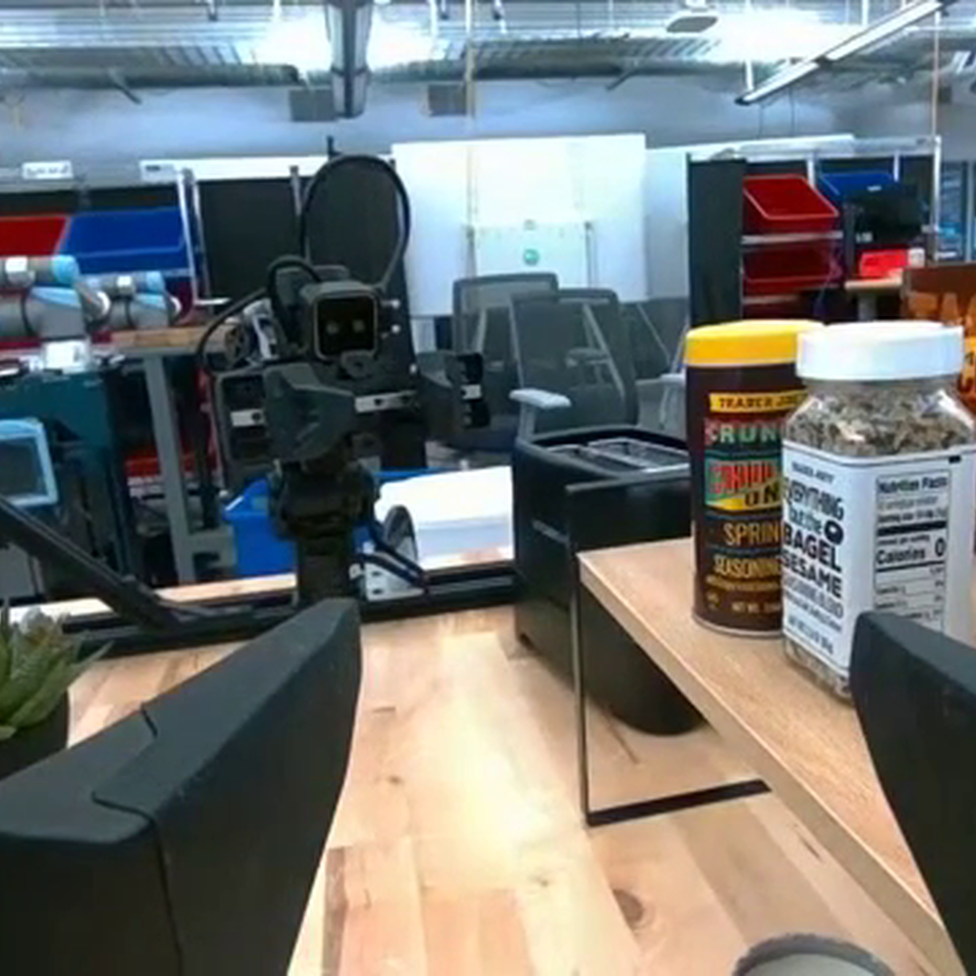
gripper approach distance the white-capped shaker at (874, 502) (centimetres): 13
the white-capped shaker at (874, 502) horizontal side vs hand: right
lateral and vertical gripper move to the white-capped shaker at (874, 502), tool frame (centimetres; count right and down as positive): 8, 3
